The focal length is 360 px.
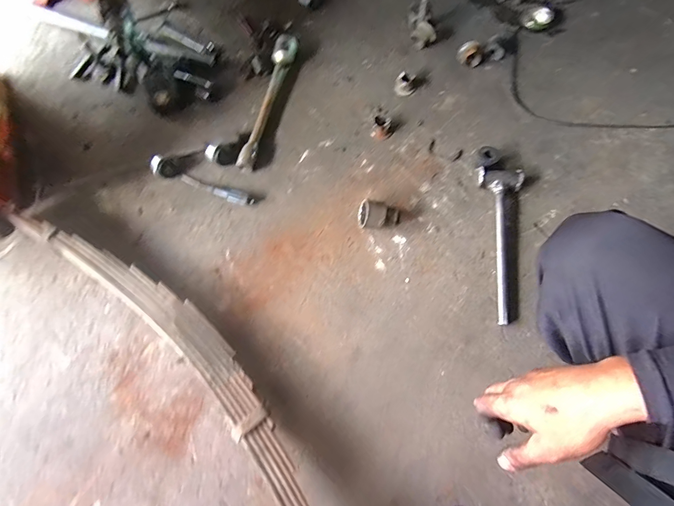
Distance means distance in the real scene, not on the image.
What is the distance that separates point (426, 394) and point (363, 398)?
0.12m

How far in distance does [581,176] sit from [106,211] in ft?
3.76

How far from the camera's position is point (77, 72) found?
3.272 ft

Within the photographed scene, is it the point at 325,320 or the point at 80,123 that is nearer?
the point at 325,320

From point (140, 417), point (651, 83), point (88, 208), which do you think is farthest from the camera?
point (651, 83)

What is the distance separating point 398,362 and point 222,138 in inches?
27.00

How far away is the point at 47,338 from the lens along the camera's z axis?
0.78 meters

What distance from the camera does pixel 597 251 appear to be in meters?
0.40

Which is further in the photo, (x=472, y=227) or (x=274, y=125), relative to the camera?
(x=274, y=125)

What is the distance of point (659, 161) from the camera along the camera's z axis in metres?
0.86

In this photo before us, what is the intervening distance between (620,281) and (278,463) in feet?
1.83

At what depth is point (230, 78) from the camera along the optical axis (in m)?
0.98

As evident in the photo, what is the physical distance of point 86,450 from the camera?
0.70 metres

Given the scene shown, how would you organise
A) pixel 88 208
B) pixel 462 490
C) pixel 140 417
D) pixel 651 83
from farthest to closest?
1. pixel 651 83
2. pixel 88 208
3. pixel 140 417
4. pixel 462 490

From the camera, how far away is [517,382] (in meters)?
0.41

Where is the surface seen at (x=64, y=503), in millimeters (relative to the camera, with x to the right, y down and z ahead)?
(-513, 471, 671)

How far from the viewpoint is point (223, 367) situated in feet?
2.17

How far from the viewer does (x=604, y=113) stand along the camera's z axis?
2.998ft

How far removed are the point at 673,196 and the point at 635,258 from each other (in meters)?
0.66

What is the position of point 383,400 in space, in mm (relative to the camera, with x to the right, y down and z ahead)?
(91, 290, 699)

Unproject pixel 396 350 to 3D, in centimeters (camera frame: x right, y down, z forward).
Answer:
(12.1, 19.9, 72.5)

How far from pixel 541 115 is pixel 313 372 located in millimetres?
843

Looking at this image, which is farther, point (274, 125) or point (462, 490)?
point (274, 125)
